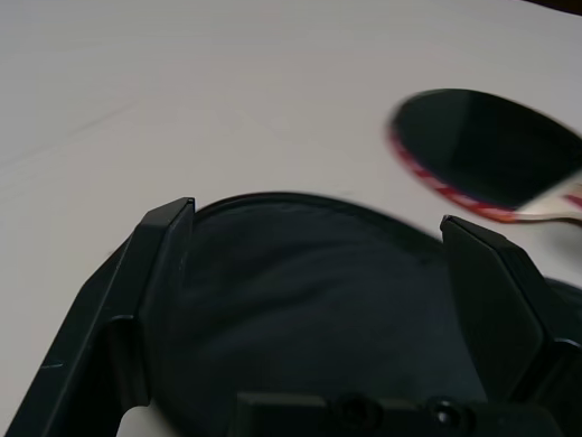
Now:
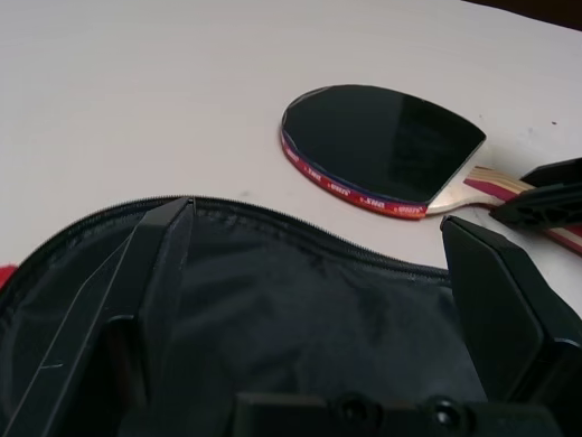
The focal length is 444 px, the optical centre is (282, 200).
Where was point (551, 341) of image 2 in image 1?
on the gripper
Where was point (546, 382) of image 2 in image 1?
on the gripper
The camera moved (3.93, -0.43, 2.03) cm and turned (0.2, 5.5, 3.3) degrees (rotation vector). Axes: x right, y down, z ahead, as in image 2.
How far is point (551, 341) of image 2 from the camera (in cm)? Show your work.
In image 1: it moves with the camera, so can't triangulate
Depth by eye ≈ 7.9 cm
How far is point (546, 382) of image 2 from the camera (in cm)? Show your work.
In image 1: it moves with the camera, so can't triangulate
Depth by eye ≈ 8.3 cm
